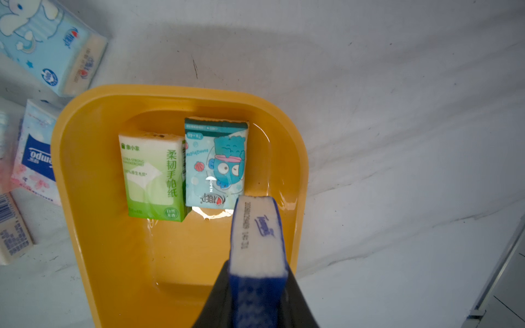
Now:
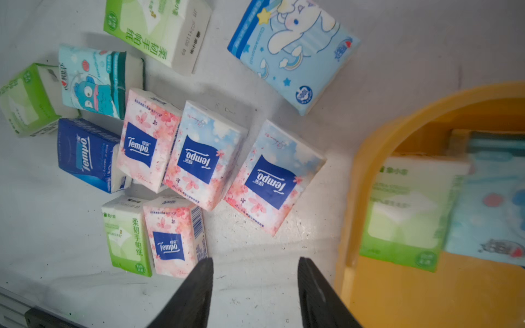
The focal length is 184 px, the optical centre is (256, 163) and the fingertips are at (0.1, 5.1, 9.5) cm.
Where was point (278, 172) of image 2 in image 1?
[47, 148]
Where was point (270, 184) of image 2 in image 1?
[45, 161]
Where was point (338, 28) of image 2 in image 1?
[62, 18]
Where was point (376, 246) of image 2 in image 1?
[138, 207]
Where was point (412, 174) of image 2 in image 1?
[142, 150]
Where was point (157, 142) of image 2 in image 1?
out of view
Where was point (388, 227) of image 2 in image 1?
[140, 192]
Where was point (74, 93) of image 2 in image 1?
out of view
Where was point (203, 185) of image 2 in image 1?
out of view
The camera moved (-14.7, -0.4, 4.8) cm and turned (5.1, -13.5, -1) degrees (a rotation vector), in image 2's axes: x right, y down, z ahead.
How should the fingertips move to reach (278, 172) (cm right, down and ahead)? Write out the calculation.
In image 1: (47, 148)
Lens distortion: small
Corrected for the turn = (47, 148) rotated by (-5.1, 13.5, 1) degrees = (127, 163)
Shift in x = 127 − 278 = -151 px
Pixels from centre = 127 − 256 = -129 px
Depth = (focal length × move right − pixels from centre × move ahead) / shift = (184 × (-14.7) − (-129) × 4.8) / (-151) = (-2704.8 − (-619.2)) / (-151) = -2085.6 / (-151) = 13.8 cm
Right of the camera = (x − centre x) × depth / focal length = (278 − 256) × 13.8 / 184 = 1.7 cm
Down from the camera = (y − centre y) × depth / focal length = (172 − 163) × 13.8 / 184 = 0.7 cm
Offset = (right, down, depth) − fingertips = (1.7, 0.7, 13.8) − (0.1, 5.1, 9.5) = (1.6, -4.4, 4.3) cm
Between the fingers? no
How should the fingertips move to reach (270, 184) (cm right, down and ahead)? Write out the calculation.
In image 1: (45, 161)
Lens distortion: small
Corrected for the turn = (45, 161) rotated by (-5.1, 13.5, 1) degrees = (125, 174)
Shift in x = 125 − 270 = -145 px
Pixels from centre = 125 − 256 = -131 px
Depth = (focal length × move right − pixels from centre × move ahead) / shift = (184 × (-14.7) − (-131) × 4.8) / (-145) = (-2704.8 − (-628.8)) / (-145) = -2076 / (-145) = 14.3 cm
Right of the camera ≈ 1.2 cm
Down from the camera ≈ 1.5 cm
Offset = (right, down, depth) − fingertips = (1.2, 1.5, 14.3) − (0.1, 5.1, 9.5) = (1.1, -3.6, 4.8) cm
Between the fingers? no
